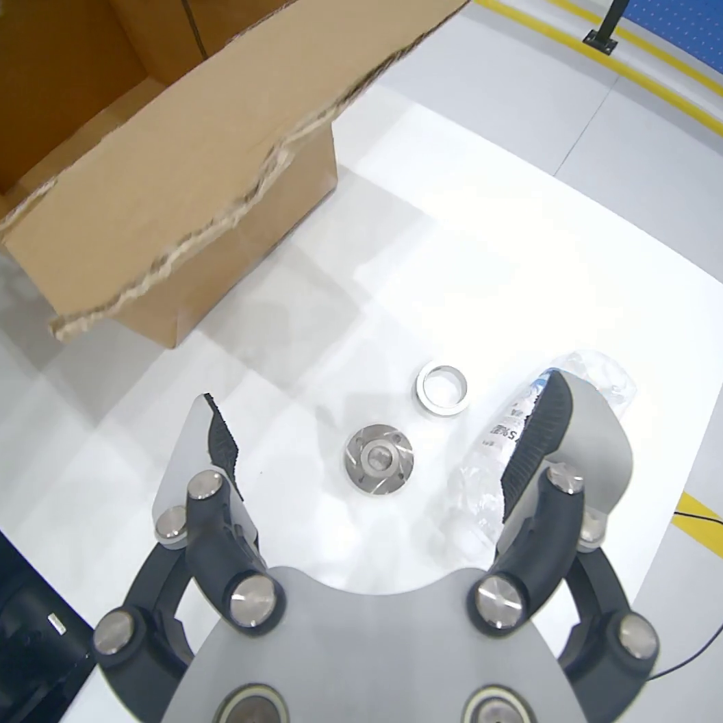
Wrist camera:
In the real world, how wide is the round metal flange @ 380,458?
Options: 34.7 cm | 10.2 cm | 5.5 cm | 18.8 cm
5.5 cm
